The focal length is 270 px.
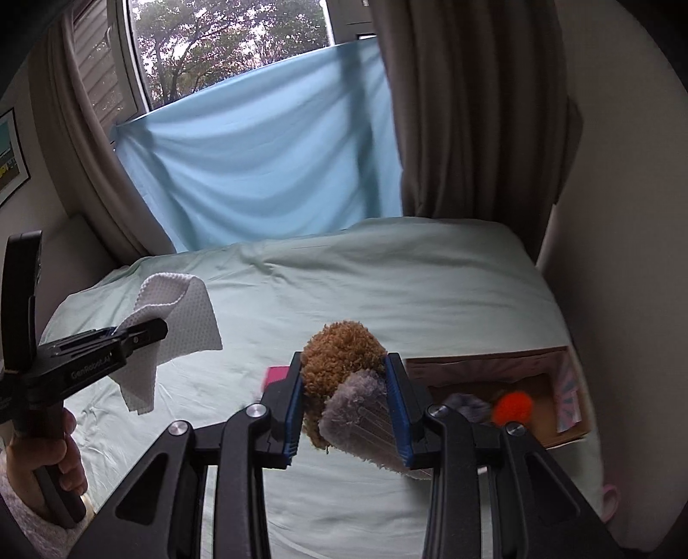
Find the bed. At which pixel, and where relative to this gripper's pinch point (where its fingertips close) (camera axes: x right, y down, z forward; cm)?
(387,292), offset (10.3, -3.9, 47.3)

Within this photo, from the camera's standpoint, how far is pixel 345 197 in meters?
0.96

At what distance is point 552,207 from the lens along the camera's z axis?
0.60 m

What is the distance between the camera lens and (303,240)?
0.74 m

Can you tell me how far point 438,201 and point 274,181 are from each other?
0.60 m

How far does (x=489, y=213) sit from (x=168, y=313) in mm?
880

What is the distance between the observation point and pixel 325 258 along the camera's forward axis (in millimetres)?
695

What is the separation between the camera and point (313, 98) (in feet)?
2.26

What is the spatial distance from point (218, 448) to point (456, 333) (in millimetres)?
508

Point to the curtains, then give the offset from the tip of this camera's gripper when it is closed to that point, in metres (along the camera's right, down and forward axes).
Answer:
[464, 106], offset (0.320, -0.526, 0.380)

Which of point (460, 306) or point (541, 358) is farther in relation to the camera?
point (460, 306)

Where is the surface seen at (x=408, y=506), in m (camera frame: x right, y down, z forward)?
(0.102, 0.330, 0.300)

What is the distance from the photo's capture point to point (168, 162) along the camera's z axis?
845 mm

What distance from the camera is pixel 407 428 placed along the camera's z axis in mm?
71

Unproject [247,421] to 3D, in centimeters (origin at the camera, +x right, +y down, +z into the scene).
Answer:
(-2.9, 4.0, 7.1)

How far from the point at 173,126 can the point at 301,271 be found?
823 millimetres

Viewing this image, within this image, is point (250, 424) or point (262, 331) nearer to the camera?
point (250, 424)

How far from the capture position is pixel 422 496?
0.31 m

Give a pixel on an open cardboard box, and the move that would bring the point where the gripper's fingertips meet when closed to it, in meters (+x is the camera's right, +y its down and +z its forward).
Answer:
[494,365], offset (0.243, 0.079, 0.233)

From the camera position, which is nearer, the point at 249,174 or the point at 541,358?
the point at 541,358
